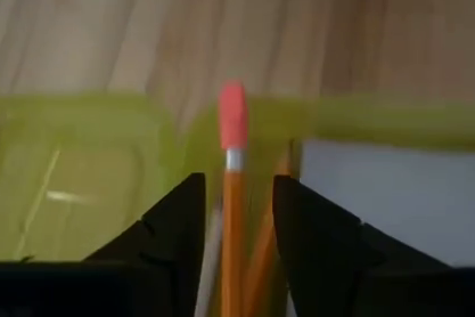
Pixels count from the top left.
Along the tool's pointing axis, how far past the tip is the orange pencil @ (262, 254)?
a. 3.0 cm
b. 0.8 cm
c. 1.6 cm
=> a
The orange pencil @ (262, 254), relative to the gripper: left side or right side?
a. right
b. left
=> a
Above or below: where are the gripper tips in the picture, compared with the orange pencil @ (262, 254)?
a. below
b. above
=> b
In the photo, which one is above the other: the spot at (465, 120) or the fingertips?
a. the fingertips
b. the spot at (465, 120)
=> b
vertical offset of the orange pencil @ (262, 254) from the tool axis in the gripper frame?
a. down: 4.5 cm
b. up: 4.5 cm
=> a
